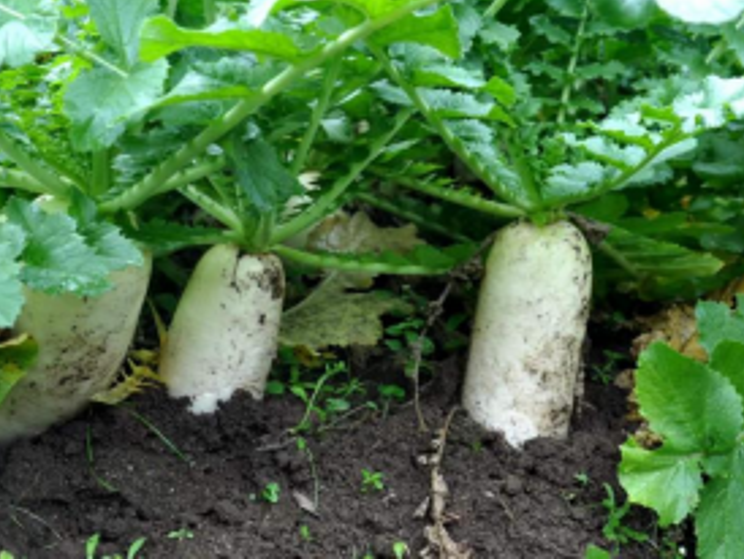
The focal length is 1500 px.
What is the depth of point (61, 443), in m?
0.954
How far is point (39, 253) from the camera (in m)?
0.832
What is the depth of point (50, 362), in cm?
93.6
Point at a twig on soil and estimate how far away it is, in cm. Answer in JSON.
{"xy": [419, 345], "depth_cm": 103.2}
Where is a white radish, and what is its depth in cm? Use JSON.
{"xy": [530, 332], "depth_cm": 101.0}
